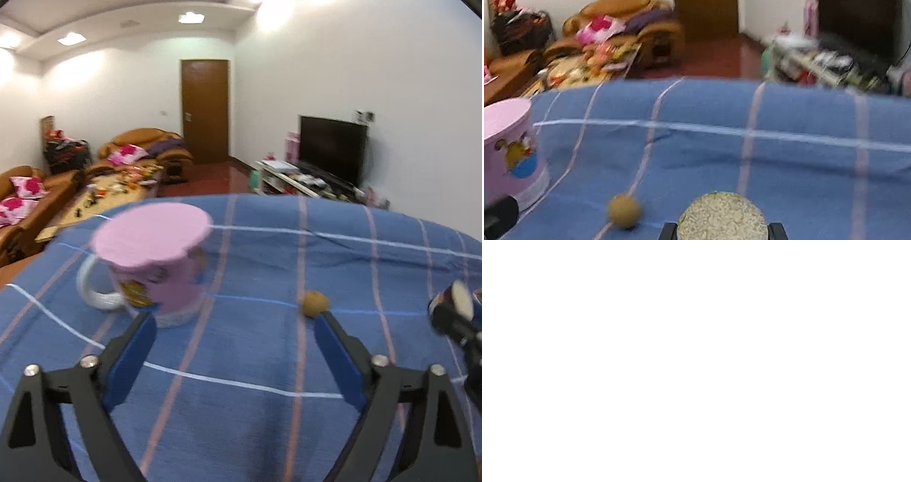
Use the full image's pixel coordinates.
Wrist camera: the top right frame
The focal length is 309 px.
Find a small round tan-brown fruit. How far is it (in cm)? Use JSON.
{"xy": [623, 210], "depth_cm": 21.2}
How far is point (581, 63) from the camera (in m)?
1.798
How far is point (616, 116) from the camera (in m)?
0.292
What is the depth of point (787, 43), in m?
1.934
